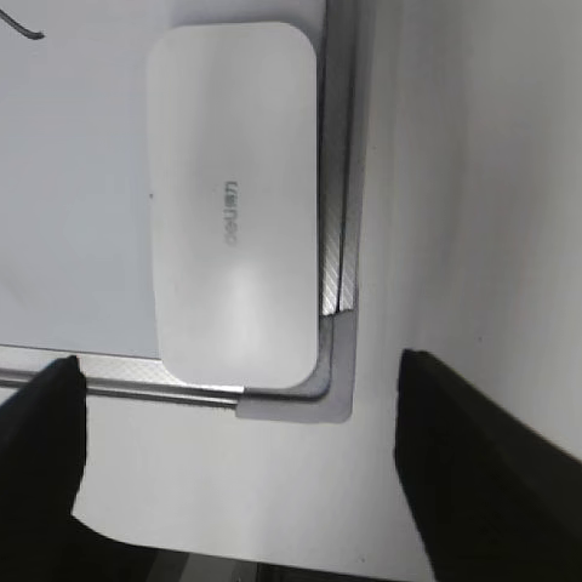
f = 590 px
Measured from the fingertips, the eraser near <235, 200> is 15cm away.
